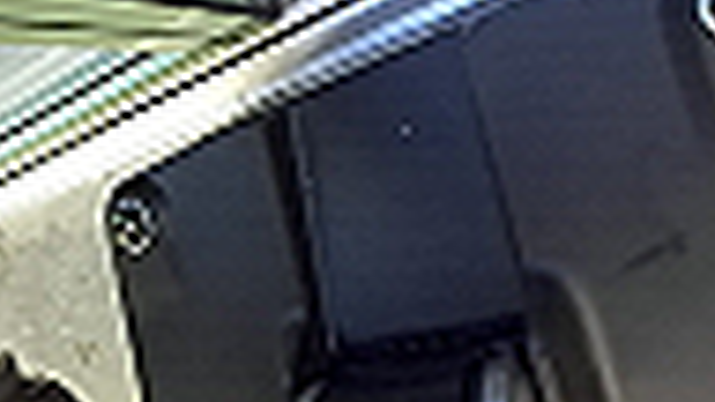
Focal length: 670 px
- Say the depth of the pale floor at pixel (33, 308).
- approx. 1.22 m
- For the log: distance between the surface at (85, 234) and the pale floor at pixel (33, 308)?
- approx. 0.24 m
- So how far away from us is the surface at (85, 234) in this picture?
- approx. 1.11 m
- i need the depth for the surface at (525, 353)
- approx. 0.48 m
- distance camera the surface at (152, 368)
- approx. 0.70 m
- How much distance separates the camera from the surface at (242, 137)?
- approx. 0.63 m
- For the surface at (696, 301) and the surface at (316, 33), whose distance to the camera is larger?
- the surface at (316, 33)
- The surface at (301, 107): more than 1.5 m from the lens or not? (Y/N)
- N
